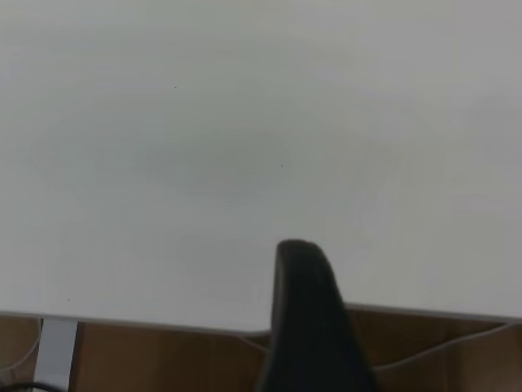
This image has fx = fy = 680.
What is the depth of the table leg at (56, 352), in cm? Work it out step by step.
Actual span ≈ 5.5 cm
Edge pixels: (39, 350), (71, 355)
Apparent span = √((71 − 39)² + (355 − 350)²) = 32 px
Depth = focal length × actual span ÷ apparent span = 680 × 5.5 ÷ 32 = 116.9 cm
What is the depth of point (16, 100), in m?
0.511
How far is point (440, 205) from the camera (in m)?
0.471
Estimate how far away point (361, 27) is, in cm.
53.6
